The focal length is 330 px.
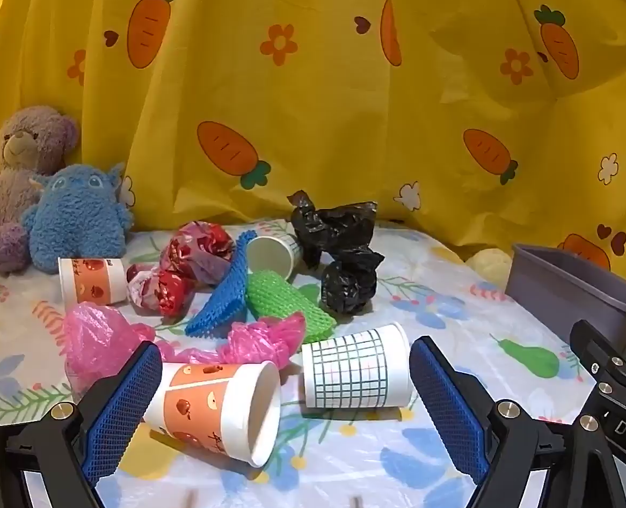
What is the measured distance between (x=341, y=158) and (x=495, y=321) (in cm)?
37.5

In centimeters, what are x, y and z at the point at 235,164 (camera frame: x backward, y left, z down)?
(-61.4, 14.9, -17.6)

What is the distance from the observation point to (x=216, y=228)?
0.394 metres

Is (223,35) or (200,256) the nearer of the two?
(200,256)

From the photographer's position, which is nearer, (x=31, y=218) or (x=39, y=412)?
(x=39, y=412)

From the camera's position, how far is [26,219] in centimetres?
37.7

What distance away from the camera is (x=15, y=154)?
40.7 cm

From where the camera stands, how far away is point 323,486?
6.95 inches

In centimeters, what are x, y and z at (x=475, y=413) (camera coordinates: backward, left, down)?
(-7.1, -4.4, 4.1)

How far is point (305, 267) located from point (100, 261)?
0.291m

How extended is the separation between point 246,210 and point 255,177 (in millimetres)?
67

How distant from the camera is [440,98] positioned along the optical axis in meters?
0.612

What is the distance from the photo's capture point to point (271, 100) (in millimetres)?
565

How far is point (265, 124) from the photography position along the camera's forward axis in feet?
1.923

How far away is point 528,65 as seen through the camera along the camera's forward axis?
1.699 feet

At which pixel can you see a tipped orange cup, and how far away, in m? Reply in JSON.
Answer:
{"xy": [217, 410], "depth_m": 0.167}

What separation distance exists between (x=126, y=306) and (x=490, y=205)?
2.511ft

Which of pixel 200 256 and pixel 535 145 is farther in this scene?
pixel 535 145
